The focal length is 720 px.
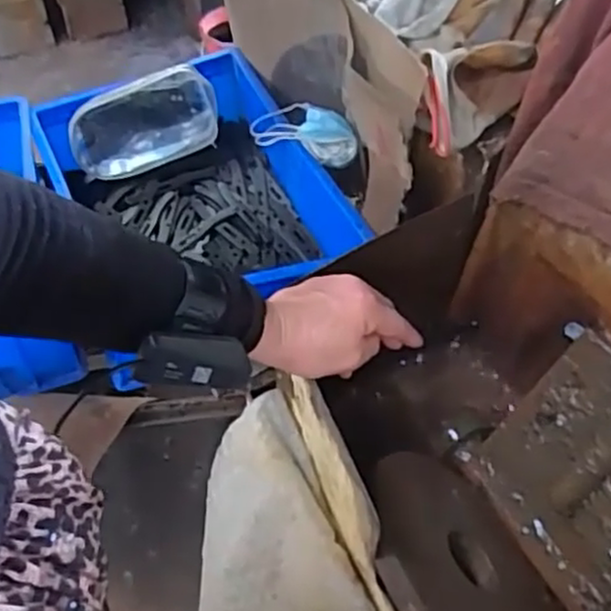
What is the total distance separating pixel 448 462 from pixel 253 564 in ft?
0.646

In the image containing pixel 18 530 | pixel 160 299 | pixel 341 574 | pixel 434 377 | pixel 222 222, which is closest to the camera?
pixel 18 530

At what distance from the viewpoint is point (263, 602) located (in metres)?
0.604

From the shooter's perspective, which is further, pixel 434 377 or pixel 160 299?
pixel 434 377

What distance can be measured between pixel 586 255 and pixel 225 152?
545 millimetres

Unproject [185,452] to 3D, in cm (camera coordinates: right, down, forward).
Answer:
(-23.7, 28.8, 140.9)

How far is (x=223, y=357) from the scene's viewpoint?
444 mm

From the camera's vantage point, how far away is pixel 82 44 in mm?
2191

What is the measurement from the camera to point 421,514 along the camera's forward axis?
1.929ft

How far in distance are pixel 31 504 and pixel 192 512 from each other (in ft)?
3.778

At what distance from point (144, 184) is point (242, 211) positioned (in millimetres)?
140

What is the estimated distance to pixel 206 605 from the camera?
62.0 centimetres

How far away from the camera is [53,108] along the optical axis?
91.0cm

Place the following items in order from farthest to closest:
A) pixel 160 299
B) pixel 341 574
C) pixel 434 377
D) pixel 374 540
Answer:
pixel 434 377 → pixel 341 574 → pixel 374 540 → pixel 160 299

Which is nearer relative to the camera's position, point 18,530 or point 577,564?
point 18,530

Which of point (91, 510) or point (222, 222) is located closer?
point (91, 510)

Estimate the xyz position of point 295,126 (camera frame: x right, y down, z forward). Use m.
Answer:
(-0.012, -0.214, 0.850)

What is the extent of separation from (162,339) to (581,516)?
0.377 metres

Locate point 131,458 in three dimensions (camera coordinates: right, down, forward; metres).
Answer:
(-0.346, 0.302, 1.415)

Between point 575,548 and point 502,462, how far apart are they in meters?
0.084

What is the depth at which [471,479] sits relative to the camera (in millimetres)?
664

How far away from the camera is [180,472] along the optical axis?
1.398 meters

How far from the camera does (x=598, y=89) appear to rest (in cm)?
53.6
